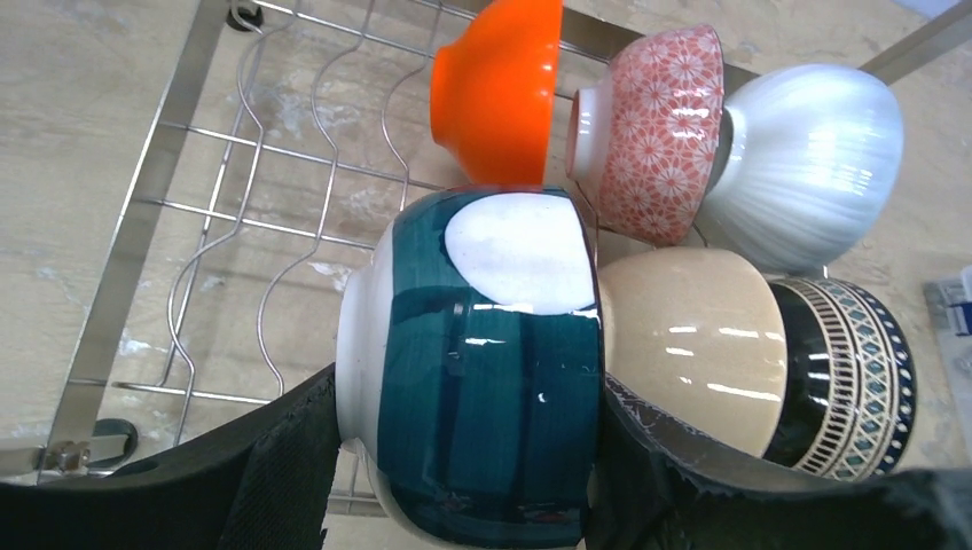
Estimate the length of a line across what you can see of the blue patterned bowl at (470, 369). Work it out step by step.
Physical size ~ 6.2 cm
Edges: (337, 367), (602, 367)
Size in the image = 602 - 337 = 265 px
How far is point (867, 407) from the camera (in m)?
0.20
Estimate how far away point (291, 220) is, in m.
0.29
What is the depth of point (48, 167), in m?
0.26
